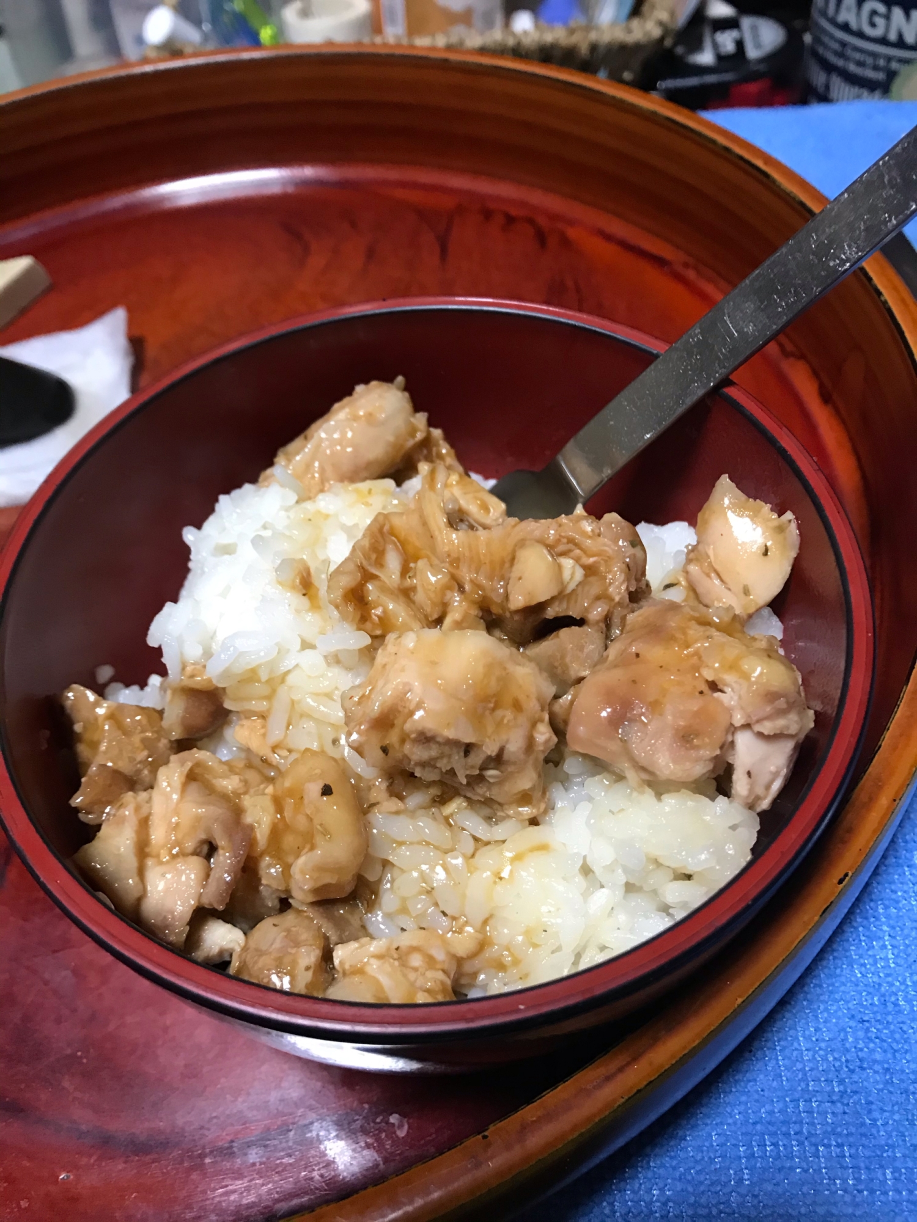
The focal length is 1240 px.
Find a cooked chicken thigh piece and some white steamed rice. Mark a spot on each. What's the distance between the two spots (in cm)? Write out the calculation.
Cooked chicken thigh piece: pixel (484, 566), depth ≈ 17.9 cm
White steamed rice: pixel (428, 845), depth ≈ 17.4 cm
Difference across the image ≈ 4.0 cm
Depth difference = 17.9 - 17.4 = 0.5 cm
Distance = √(difference across the image² + depth difference²) = √(4.0² + 0.5²) = 4.0 cm
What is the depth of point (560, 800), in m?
0.179
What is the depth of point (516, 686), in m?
0.165
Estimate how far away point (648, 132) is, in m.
0.231
